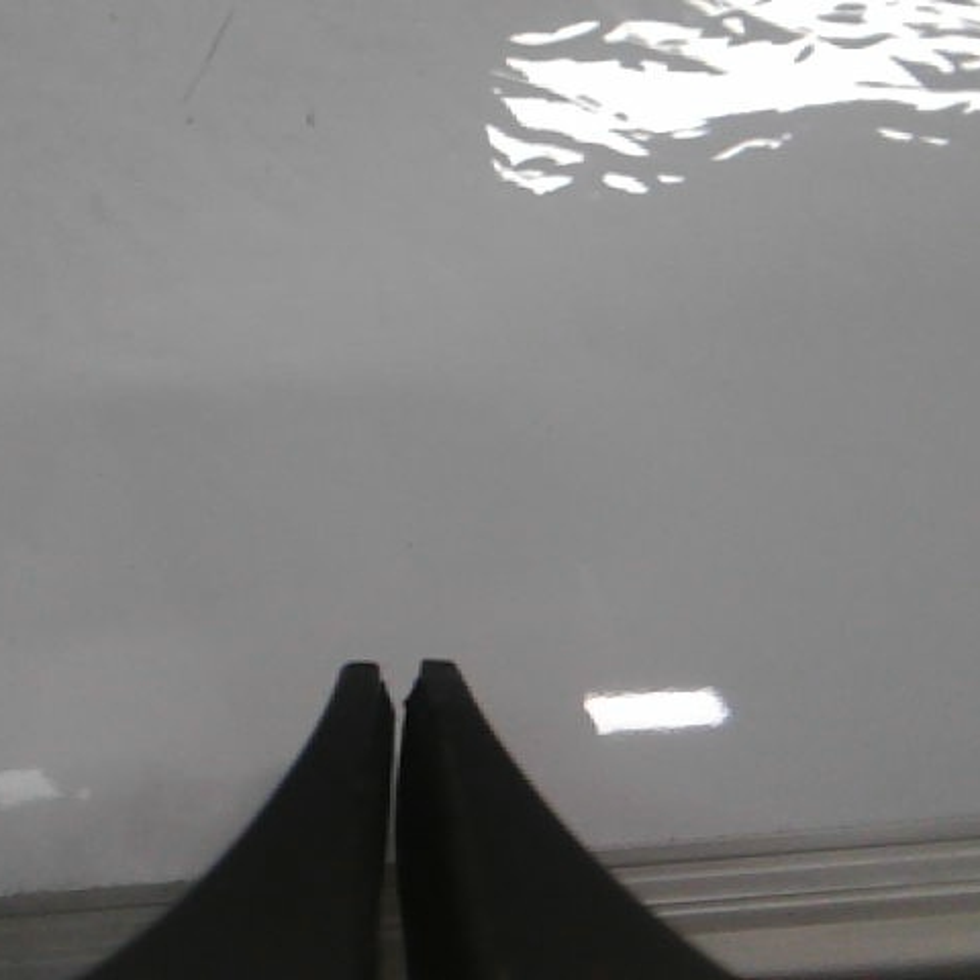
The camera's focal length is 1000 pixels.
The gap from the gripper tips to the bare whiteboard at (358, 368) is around 0.07 m.
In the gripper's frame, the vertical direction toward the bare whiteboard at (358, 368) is up.
